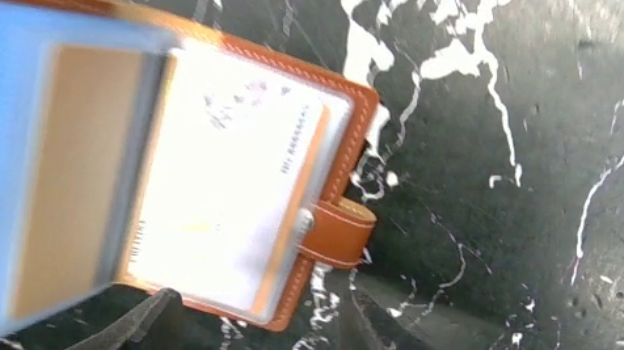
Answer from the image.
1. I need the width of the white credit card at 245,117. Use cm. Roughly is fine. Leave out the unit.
5
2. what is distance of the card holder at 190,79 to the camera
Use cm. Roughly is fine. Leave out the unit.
17
